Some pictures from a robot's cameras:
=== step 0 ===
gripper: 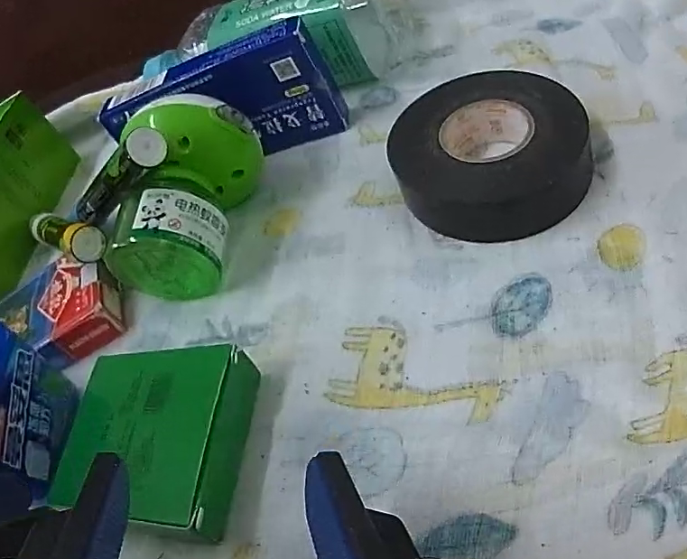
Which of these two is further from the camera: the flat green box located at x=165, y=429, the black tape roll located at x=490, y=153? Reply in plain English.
The black tape roll is further away.
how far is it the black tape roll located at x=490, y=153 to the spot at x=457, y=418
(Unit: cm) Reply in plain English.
I get 8.9 centimeters.
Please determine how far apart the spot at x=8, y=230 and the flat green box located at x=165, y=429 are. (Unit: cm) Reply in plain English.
Close to 20.6 centimeters.
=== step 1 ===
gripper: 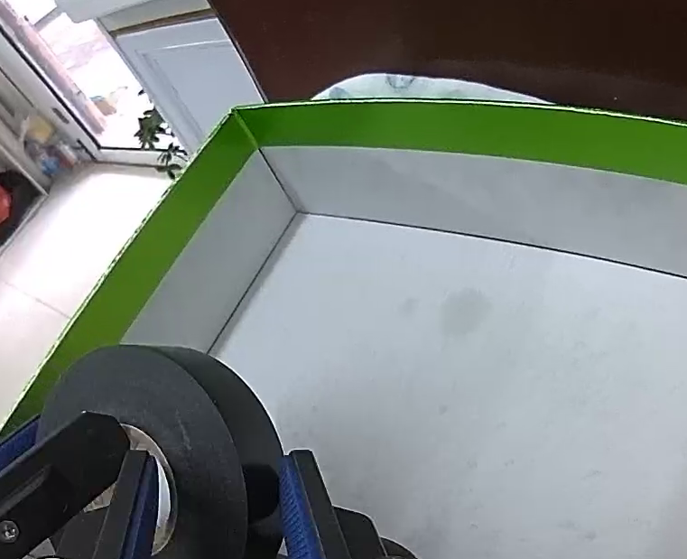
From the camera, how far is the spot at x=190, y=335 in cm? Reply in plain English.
22.7 centimeters, roughly.
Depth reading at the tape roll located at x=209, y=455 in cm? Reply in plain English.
I'd estimate 11.4 centimeters.
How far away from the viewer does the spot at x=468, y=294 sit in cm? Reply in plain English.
The spot at x=468, y=294 sits about 21.2 centimeters away.
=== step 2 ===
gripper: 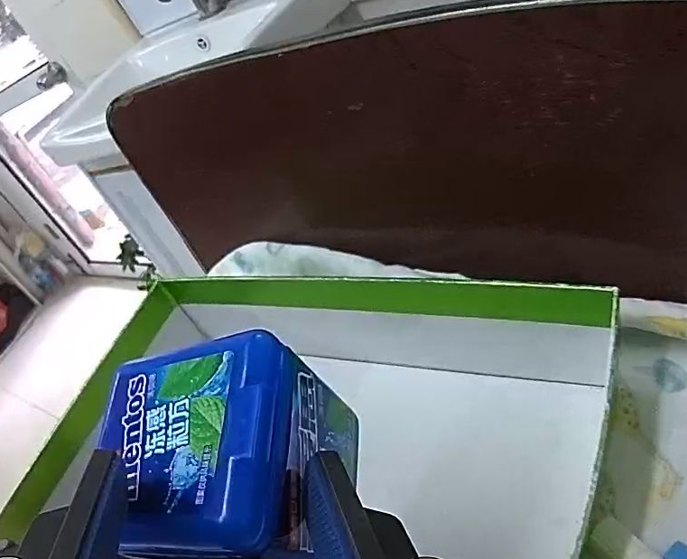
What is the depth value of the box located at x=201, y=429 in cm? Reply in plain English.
About 11.5 centimeters.
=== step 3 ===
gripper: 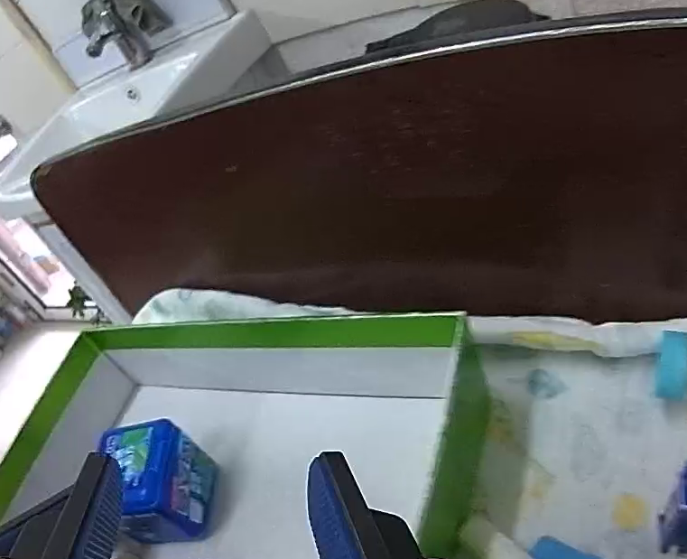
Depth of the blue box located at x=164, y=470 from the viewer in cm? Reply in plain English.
Depth: 26.3 centimeters.
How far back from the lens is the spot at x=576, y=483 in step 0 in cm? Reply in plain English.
About 12.2 centimeters.
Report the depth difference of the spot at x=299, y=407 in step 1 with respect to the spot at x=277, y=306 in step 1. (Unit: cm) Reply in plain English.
That's about -3.6 centimeters.
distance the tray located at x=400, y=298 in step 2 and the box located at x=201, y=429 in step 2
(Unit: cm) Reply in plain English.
Estimated: 16.1 centimeters.
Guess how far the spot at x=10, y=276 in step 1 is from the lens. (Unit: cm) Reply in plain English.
Estimated at 169.6 centimeters.
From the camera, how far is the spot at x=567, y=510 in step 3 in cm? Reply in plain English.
About 21.9 centimeters.
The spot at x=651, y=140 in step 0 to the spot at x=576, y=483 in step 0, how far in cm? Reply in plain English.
Around 12.8 centimeters, point to point.
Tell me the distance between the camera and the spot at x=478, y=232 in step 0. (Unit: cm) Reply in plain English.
Maybe 17.8 centimeters.
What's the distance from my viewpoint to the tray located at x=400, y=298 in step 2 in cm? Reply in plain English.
Roughly 26.3 centimeters.
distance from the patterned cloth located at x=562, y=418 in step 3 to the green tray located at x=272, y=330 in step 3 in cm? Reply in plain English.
Estimated: 15.7 centimeters.
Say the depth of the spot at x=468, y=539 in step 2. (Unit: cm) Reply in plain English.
That's 22.0 centimeters.
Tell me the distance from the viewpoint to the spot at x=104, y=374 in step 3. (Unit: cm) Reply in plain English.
About 37.3 centimeters.
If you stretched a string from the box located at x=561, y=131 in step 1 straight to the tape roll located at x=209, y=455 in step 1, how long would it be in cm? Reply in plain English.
They're about 14.2 centimeters apart.
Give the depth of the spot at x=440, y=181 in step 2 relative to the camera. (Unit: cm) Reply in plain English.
The camera is 27.0 centimeters from the spot at x=440, y=181 in step 2.
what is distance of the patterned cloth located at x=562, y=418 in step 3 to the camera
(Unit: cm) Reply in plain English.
About 25.2 centimeters from the camera.
